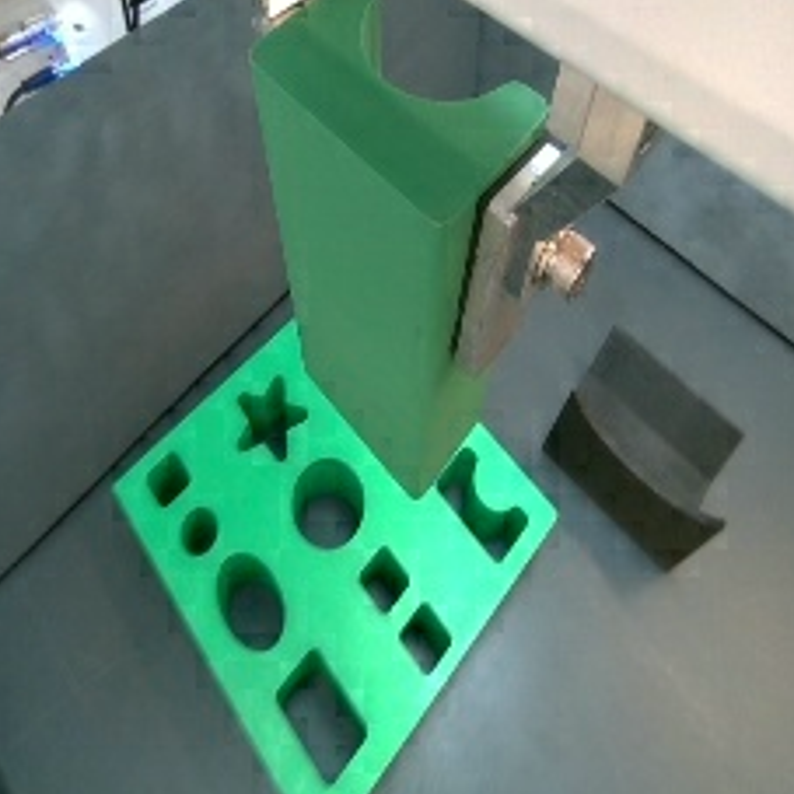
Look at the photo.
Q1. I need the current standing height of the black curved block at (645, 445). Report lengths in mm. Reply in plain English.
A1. It stands 63 mm high.

